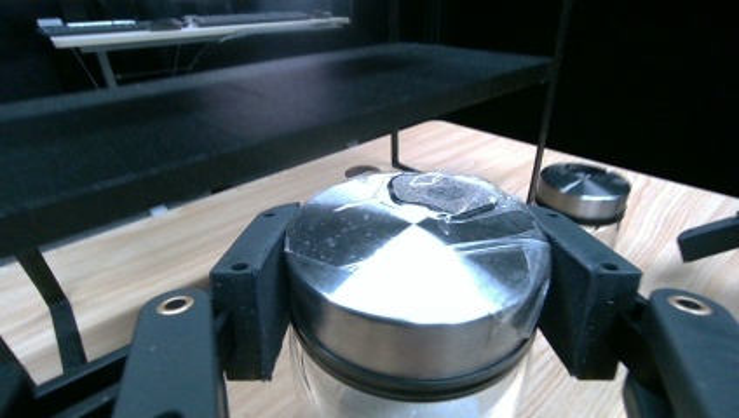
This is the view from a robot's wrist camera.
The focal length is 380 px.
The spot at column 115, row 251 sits 311 mm from the camera.
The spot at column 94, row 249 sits 314 mm from the camera.
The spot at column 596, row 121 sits 1129 mm from the camera.
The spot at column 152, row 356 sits 57 mm from the camera.
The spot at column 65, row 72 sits 1327 mm from the camera.
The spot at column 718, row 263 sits 274 mm from the camera.
